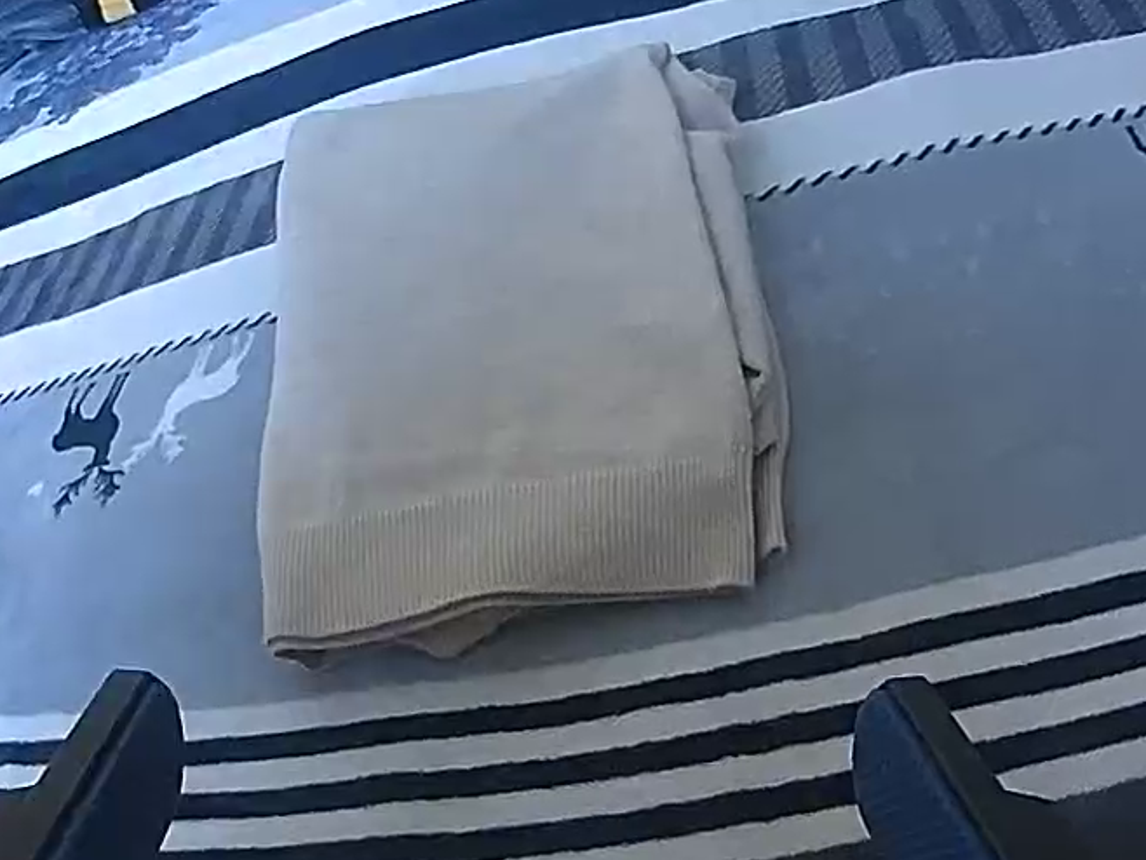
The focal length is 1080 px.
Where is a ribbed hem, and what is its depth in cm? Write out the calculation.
Position in the image: (627, 531)
Endpoints: (263, 600), (755, 510)
Size in the image = sqrt((755 - 263)^2 + (600 - 510)^2) = 500 px
True size: about 19.6 cm
Distance from the camera = focal length * true size / size in the image = 1080 * 19.6 / 500 = 42.3 cm
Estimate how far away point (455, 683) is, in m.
0.397
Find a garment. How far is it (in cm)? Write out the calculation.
Position in the image: (532, 397)
Endpoints: (271, 401), (764, 308)
Size in the image = sqrt((764 - 271)^2 + (401 - 308)^2) = 502 px
True size: about 22.1 cm
Distance from the camera = focal length * true size / size in the image = 1080 * 22.1 / 502 = 47.5 cm
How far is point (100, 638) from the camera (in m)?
0.471
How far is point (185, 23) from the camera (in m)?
1.023
